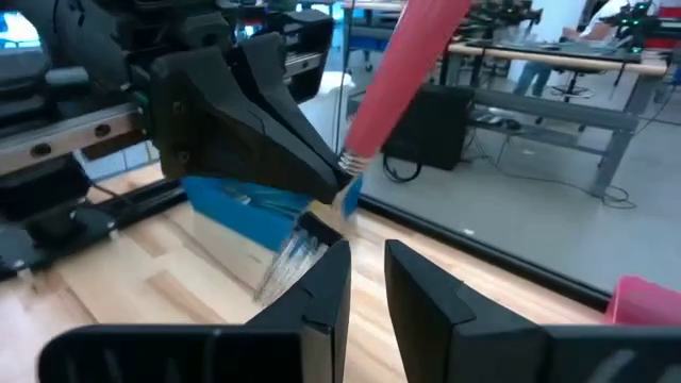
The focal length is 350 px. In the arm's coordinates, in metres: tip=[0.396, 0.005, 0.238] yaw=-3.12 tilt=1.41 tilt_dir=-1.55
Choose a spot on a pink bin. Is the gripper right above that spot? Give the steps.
Pink bin: pixel (644, 303)
Where the gripper would land: below the picture
Offset right in the picture: about 0.320 m
Offset up in the picture: about 0.180 m
Picture right, in the arm's axes = (cos(yaw), sin(yaw)) = (cos(-3.12), sin(-3.12)) = (-1.000, -0.022)
Picture up, in the arm's axes = (-sin(yaw), cos(yaw)) = (0.022, -1.000)
Move = offset right * picture right + offset up * picture up = 0.320 * (-1.000, -0.022) + 0.180 * (0.022, -1.000) = (-0.316, -0.187) m
Target = tip + move = (0.396, 0.005) + (-0.316, -0.187) = (0.080, -0.182) m
Length of the move = sqrt((-0.316)^2 + (-0.187)^2) = 0.367 m
Lined up (within 0.02 m)? 0.367 >= 0.02, so no
